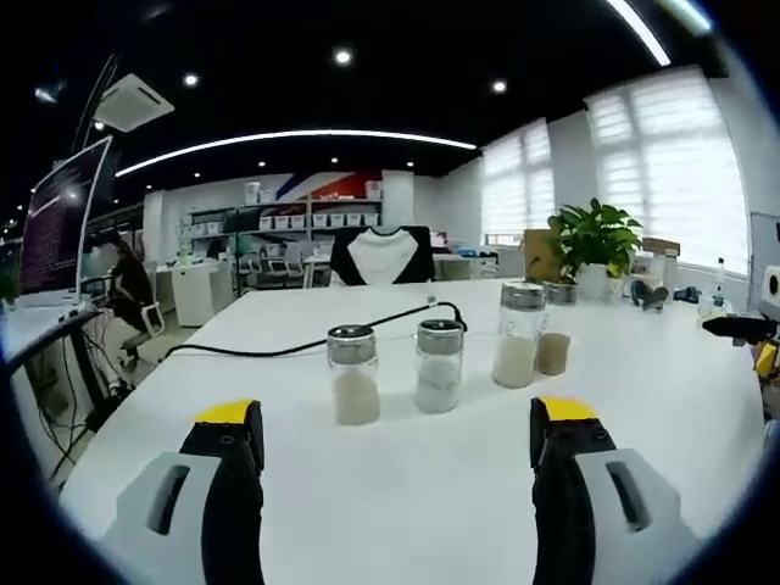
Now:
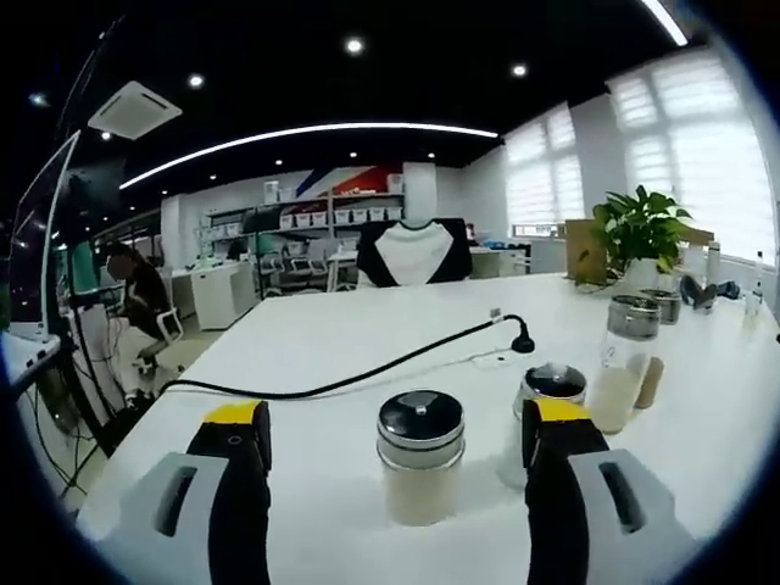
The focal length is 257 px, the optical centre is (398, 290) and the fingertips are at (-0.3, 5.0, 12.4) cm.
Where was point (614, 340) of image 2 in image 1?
[511, 314]
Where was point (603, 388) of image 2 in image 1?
[509, 353]
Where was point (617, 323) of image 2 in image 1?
[507, 299]
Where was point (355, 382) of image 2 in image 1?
[314, 346]
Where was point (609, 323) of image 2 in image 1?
[506, 299]
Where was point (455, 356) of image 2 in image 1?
[399, 333]
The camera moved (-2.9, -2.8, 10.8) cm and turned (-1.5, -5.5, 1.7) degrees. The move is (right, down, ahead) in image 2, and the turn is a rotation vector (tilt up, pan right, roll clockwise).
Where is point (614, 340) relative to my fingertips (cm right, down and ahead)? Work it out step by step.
In image 1: (511, 314)
Lens distortion: too large to triangulate
Depth by eye ≈ 14.9 cm
Right of the camera ≈ 17.4 cm
Down from the camera ≈ 4.1 cm
From the fingertips = (right, down, depth) - fingertips = (17.4, 4.1, 14.9) - (-0.3, 5.0, 12.4) = (17.7, -0.9, 2.5) cm
Between the fingers? no
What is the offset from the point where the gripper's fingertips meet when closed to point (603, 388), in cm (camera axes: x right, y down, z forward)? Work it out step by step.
In image 1: (509, 353)
Lens distortion: too large to triangulate
Depth by eye ≈ 15.8 cm
Right of the camera ≈ 17.9 cm
Down from the camera ≈ 8.6 cm
From the fingertips = (right, down, depth) - fingertips = (17.9, 8.6, 15.8) - (-0.3, 5.0, 12.4) = (18.2, 3.6, 3.4) cm
Between the fingers? no
